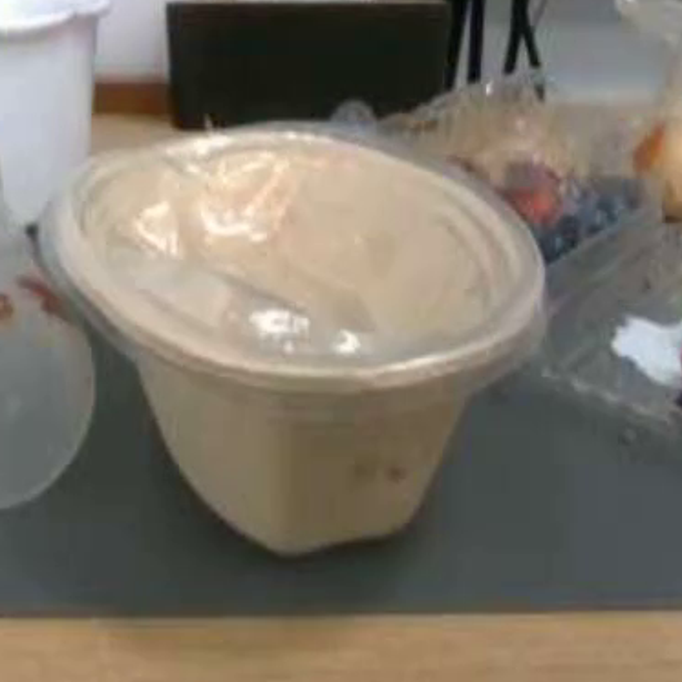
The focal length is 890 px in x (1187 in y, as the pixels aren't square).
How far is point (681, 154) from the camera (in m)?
0.542
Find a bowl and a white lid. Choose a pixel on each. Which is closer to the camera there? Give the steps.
Bowl: pixel (8, 53), depth ~ 47.8 cm
White lid: pixel (282, 258), depth ~ 36.1 cm
Compare the depths: 36.1 < 47.8
Closer: white lid
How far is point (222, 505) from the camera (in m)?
0.296
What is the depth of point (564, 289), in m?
0.412
